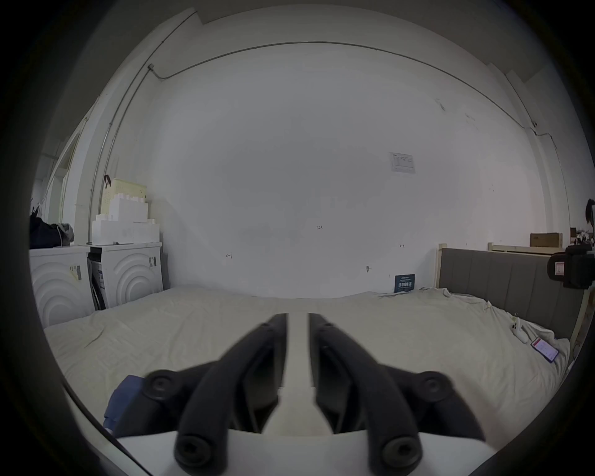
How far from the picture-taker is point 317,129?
1157mm

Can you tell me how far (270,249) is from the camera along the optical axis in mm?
1180

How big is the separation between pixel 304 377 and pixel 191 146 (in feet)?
5.68

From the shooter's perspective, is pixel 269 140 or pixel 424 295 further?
pixel 269 140

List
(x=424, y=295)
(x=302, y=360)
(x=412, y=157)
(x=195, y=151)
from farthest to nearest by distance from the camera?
(x=195, y=151), (x=412, y=157), (x=424, y=295), (x=302, y=360)

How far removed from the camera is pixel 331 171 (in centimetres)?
115.7

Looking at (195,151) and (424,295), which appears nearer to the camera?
(424,295)

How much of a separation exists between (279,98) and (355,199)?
106.2cm

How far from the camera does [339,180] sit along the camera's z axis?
1.15 metres

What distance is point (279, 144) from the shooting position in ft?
3.85

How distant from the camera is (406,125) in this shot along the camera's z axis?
111.6 cm

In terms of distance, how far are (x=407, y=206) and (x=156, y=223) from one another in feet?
6.87

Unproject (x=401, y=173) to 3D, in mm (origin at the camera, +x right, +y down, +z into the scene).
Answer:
(781, -492, 1128)

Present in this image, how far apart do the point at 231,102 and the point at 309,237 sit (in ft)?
4.56

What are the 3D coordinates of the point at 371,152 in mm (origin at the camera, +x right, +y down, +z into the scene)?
(545, -642, 1140)

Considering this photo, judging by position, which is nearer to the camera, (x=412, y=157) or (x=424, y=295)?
(x=424, y=295)

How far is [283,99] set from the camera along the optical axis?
116.4 centimetres

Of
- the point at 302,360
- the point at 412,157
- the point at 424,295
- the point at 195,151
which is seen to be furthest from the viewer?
the point at 195,151

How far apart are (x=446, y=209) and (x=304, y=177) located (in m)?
1.20

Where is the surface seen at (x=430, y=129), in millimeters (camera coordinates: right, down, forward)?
(1215, -1008, 1100)

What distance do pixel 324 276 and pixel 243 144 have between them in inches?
45.23

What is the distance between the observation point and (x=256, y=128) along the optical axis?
117.9 centimetres

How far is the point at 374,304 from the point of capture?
91.0 cm
